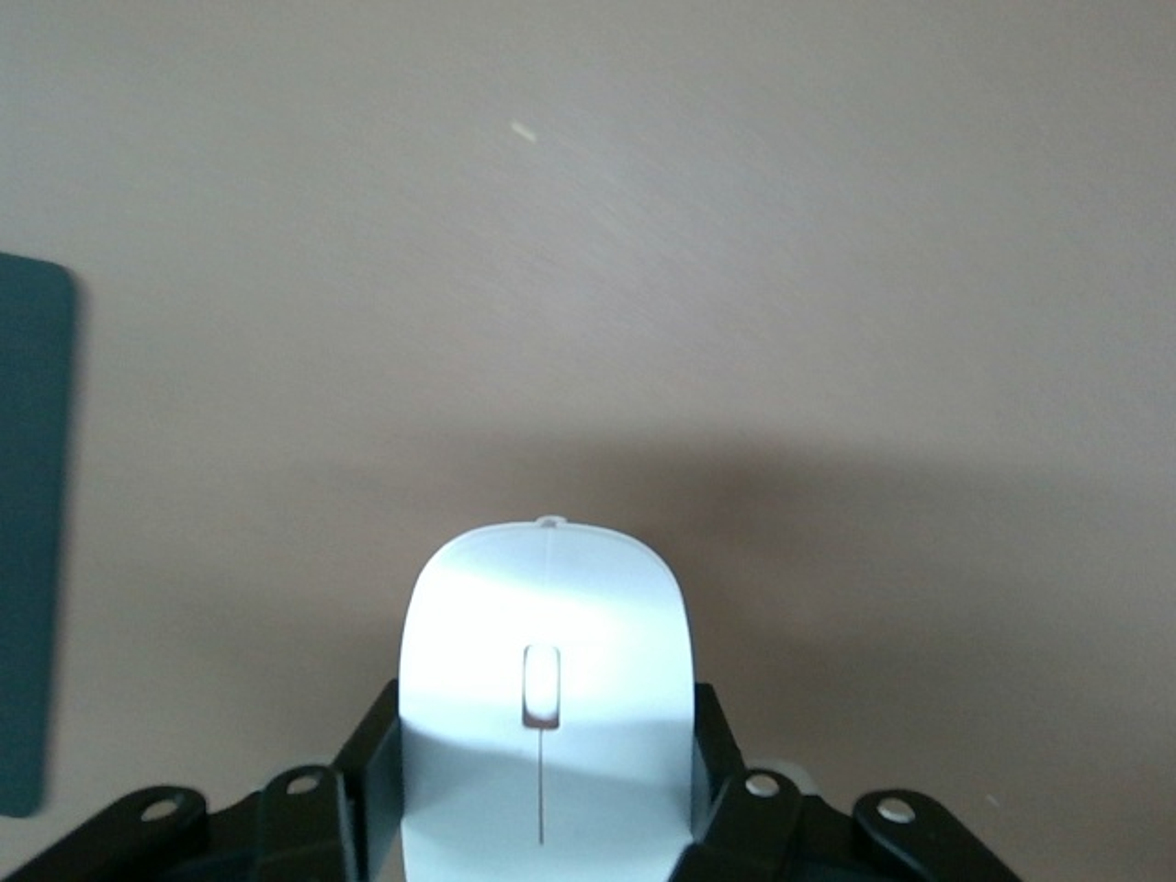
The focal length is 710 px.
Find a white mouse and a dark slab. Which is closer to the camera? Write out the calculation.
White mouse: at (546, 699), depth: about 13.5 cm
Dark slab: at (33, 533), depth: about 25.3 cm
Compare the depths: 13.5 < 25.3
Closer: white mouse
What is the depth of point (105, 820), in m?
0.10
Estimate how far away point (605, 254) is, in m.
0.22
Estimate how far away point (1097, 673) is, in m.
0.22
